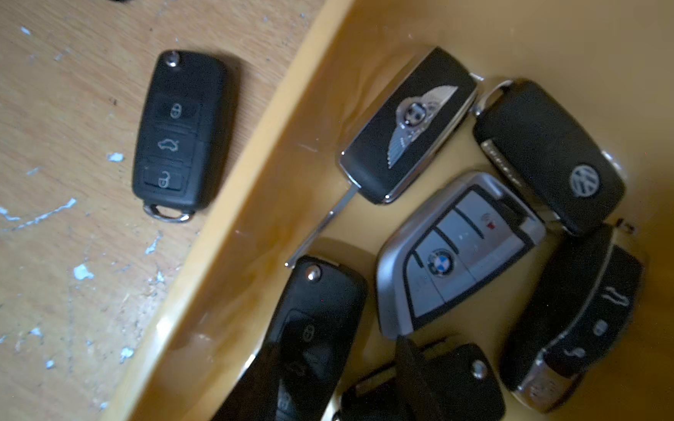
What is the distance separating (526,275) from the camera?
0.394ft

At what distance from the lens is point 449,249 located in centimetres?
10.6

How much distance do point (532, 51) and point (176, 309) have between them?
150 mm

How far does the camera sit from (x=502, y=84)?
0.12 meters

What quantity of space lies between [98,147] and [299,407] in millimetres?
141

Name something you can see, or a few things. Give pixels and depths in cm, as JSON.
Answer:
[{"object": "silver BMW key", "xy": [457, 255], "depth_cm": 10.5}, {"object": "winged-badge key", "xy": [408, 128], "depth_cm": 10.3}, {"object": "car key", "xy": [320, 330], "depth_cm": 10.1}, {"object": "black VW key", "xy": [548, 156], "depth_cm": 10.6}]

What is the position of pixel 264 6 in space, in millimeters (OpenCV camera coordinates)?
(-35, -93, 123)

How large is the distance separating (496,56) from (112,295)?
201 mm

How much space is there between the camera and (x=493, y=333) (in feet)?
0.39

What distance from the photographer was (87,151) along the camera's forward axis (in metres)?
0.12

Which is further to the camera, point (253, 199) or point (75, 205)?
point (75, 205)

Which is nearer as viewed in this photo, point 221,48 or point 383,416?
point 383,416

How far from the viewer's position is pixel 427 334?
0.12 metres

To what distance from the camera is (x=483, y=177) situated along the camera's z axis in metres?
0.11

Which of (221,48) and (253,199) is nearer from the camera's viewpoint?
(253,199)

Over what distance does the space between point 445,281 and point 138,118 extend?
15.4 centimetres

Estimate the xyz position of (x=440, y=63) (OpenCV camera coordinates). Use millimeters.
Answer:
(43, -57, 107)

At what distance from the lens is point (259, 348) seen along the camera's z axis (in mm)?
116
